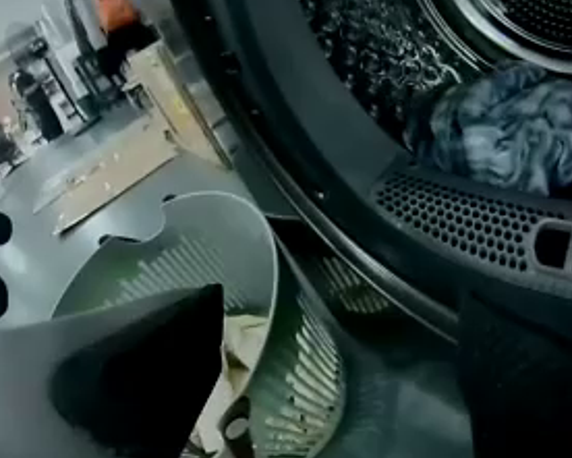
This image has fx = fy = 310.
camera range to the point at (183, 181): 120.5 cm
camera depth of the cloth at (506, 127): 21.0 cm
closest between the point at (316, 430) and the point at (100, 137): the point at (316, 430)
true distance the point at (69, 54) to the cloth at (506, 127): 474.2 cm
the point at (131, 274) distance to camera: 49.5 cm
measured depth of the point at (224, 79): 20.2 cm
